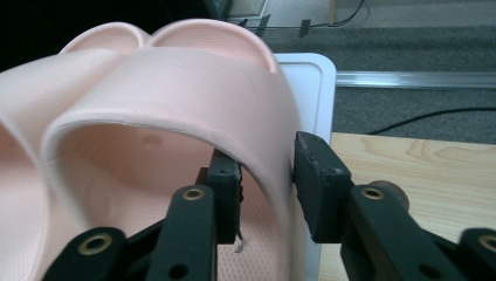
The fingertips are 21 cm off the table.
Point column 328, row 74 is 17 cm above the table.
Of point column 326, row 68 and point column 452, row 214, point column 326, row 68 is higher.
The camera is 31 cm above the table.
